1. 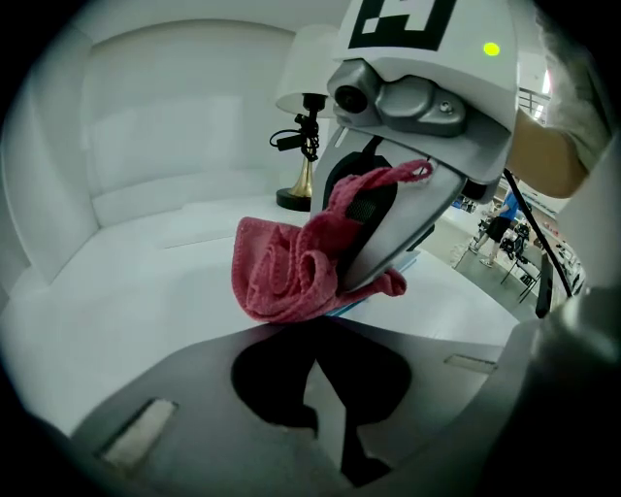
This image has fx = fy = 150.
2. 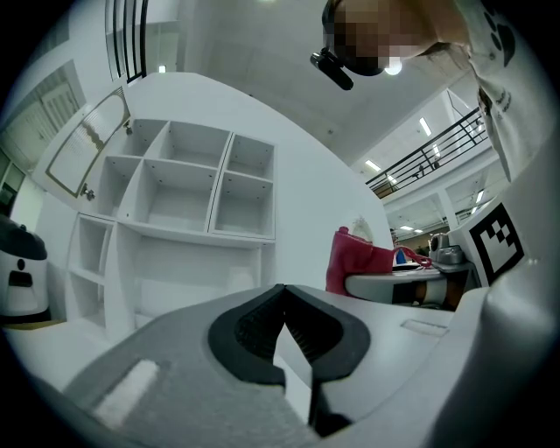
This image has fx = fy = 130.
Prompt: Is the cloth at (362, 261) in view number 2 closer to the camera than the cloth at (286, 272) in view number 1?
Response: nope

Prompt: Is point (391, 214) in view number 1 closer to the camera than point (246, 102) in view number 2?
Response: yep

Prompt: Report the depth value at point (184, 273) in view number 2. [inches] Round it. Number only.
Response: 22

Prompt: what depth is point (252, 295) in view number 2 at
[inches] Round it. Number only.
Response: 3

